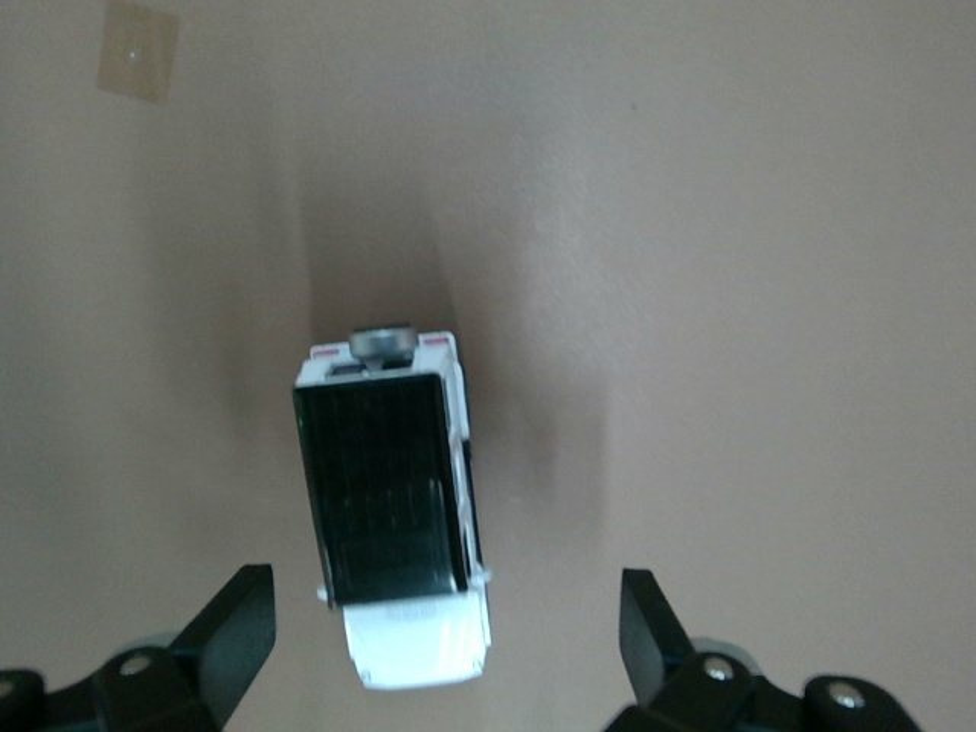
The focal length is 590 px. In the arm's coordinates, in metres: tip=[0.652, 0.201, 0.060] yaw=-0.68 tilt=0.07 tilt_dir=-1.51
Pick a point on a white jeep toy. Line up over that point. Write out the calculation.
White jeep toy: pixel (392, 511)
Going straight down, the gripper lands at: (453, 554)
Gap right in the image ≈ -0.018 m
Gap up in the image ≈ 0.014 m
Image right, in the arm's axes = (cos(yaw), sin(yaw)) = (cos(-0.68), sin(-0.68)) = (0.778, -0.629)
Image up, in the arm's axes = (-sin(yaw), cos(yaw)) = (0.629, 0.778)
Move = gap right × image right + gap up × image up = -0.018 × (0.778, -0.629) + 0.014 × (0.629, 0.778) = (-0.005, 0.022) m
Goal = tip + move = (0.652, 0.201) + (-0.005, 0.022) = (0.647, 0.223) m
Distance to move = √((-0.005)² + 0.022²) = 0.023 m
Lined up before moving (within 0.02 m)? 0.023 ≥ 0.02, so no
